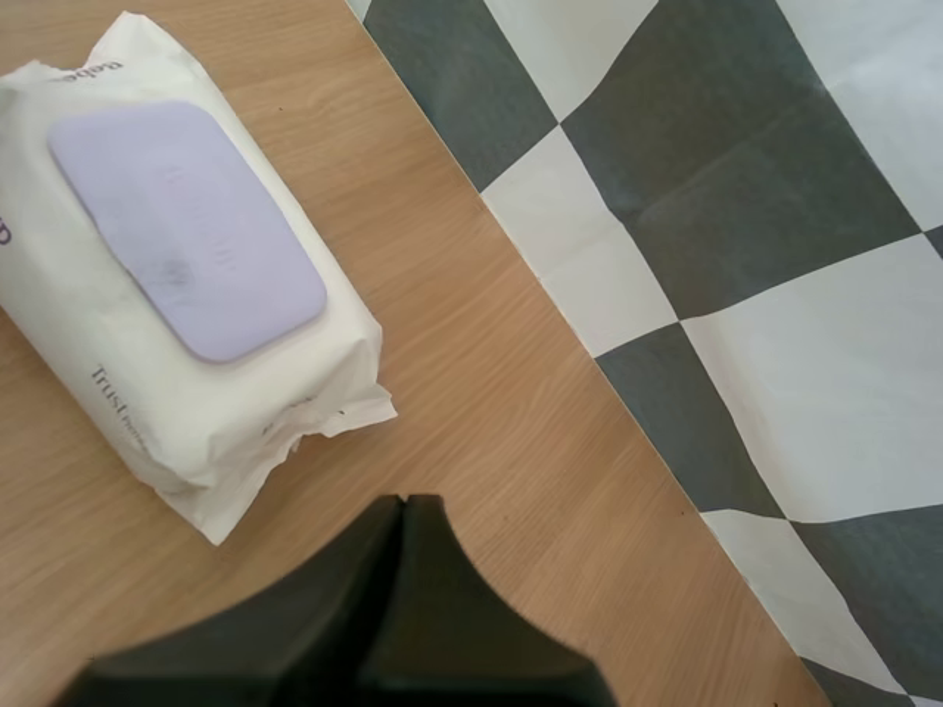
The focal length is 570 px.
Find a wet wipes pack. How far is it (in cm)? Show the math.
Location: (171, 280)
Edges: (42, 357), (284, 186)
Size in pixels = √((284 - 42)² + (357 - 186)²) = 296 px
True size ≈ 12.0 cm
Distance from the camera = focal length × true size / size in pixels = 570 × 12.0 / 296 = 23.1 cm
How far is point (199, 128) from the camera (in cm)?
24.0
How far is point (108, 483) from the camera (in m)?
0.249
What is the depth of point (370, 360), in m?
0.272
